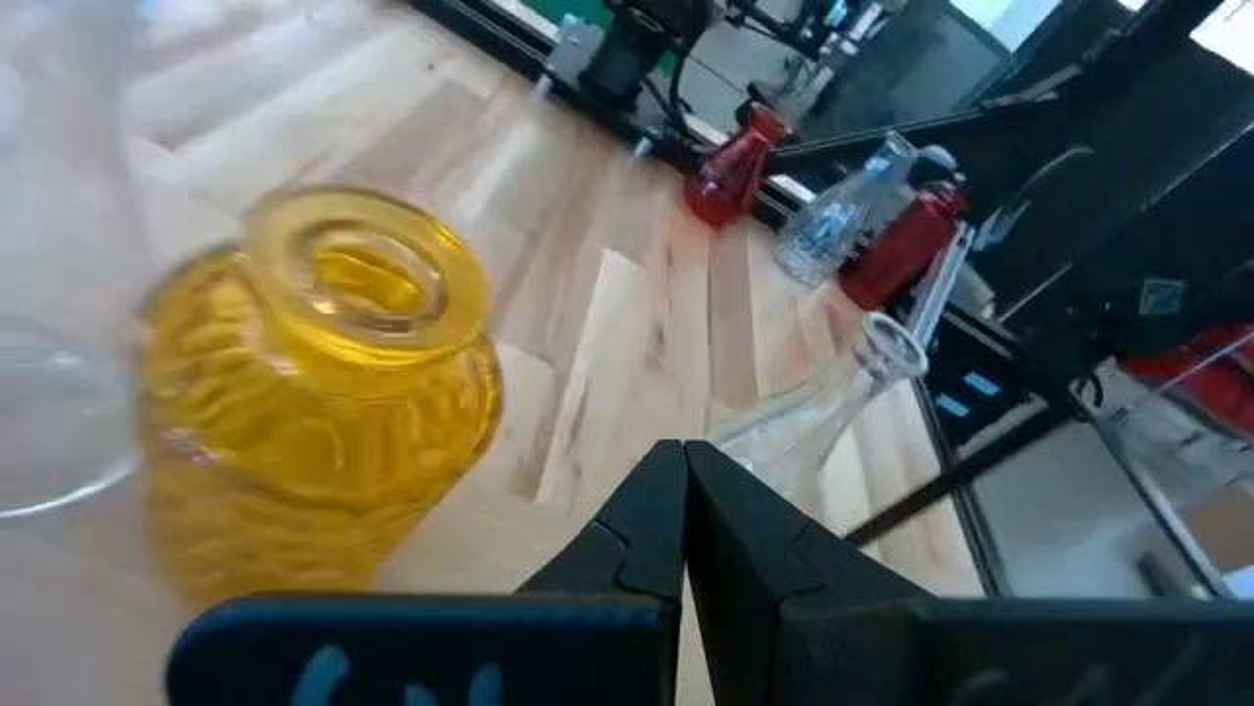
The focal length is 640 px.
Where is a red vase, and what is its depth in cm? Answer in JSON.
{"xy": [720, 189], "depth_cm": 56.6}
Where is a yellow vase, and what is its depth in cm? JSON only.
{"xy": [320, 371], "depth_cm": 11.2}
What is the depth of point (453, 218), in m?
0.39
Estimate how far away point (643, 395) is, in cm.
37.4
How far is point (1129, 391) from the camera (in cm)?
354.8
